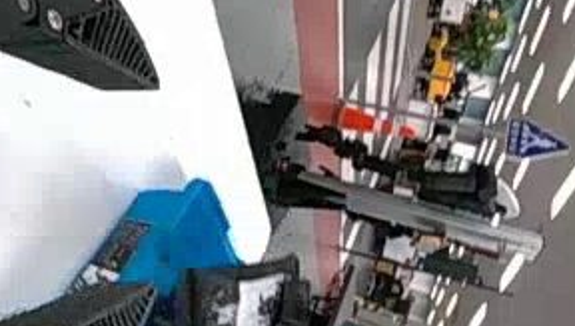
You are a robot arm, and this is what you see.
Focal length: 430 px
**What's the camera depth reading for the surface at <470, 105> (m)?**
Around 11.7m.

**What's the camera depth reading for the surface at <512, 43> (m)?**
Around 11.0m.

**What's the camera depth reading for the surface at <370, 41> (m)?**
Around 4.8m.

**What's the camera depth reading for the surface at <348, 285> (m)?**
Around 2.5m.

**What's the camera depth reading for the surface at <272, 39> (m)?**
Around 2.5m.

